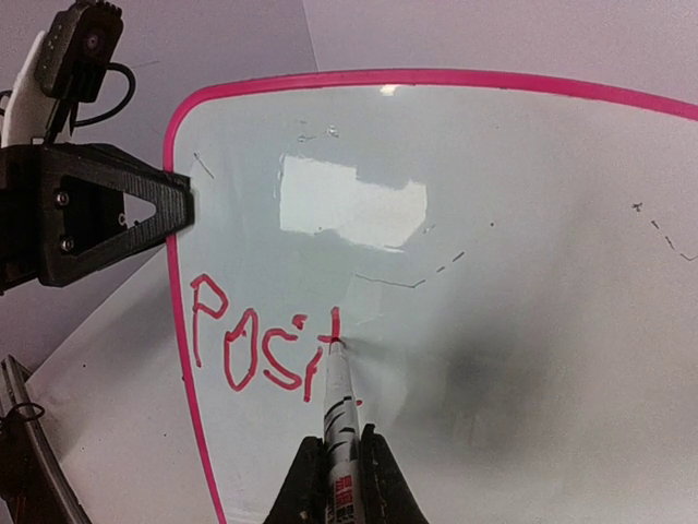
Seen from the camera, the spot at (x=85, y=82) lies at a depth of 0.15 m.
The estimated depth of the spot at (x=244, y=343) from the camera is 0.16 m.
By my estimate, the spot at (x=418, y=100) is 0.12 m from the camera.
The spot at (x=632, y=352) appears at a camera distance of 0.11 m.
